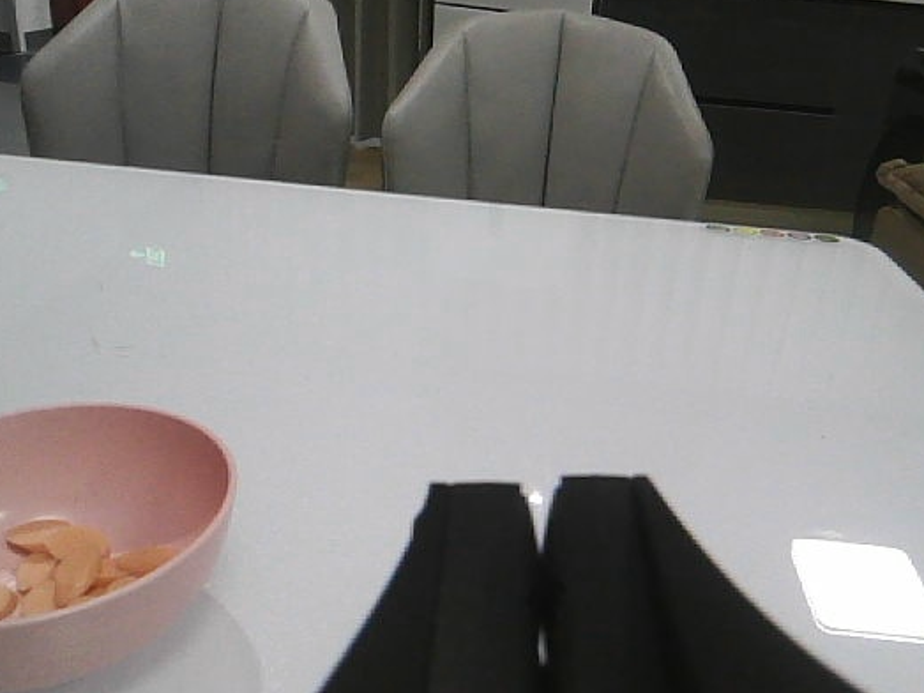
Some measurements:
which direction should the robot hand go, and how much, to face the ham at pixel (x=57, y=566) straight on

Left 0.189 metres, down 0.149 metres

Should you shift left or right to be lined up with the bowl at pixel (x=66, y=647)?

Left

Measured only along the gripper's pointing direction, how far away from the fingertips is the bowl at pixel (x=66, y=647)?

Approx. 0.124 metres

In the picture from the camera on the wrist, what's the up/down difference between the bowl at pixel (x=66, y=647) and the gripper's direction line?

Down 0.128 metres

fingertips to the ham at pixel (x=57, y=566), forward component along the gripper's pointing direction only?

Approx. 0.192 metres

